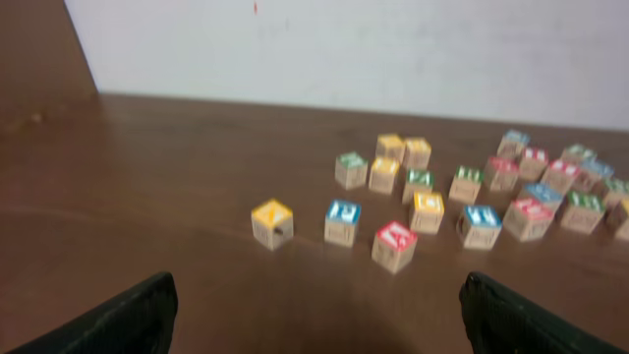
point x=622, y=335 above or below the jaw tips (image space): Below
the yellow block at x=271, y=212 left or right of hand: Left
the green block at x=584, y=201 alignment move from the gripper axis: 290 millimetres right, 101 millimetres down
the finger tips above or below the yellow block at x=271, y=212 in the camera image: Below
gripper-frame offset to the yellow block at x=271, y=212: 44 millimetres left, 96 millimetres down, 194 millimetres forward
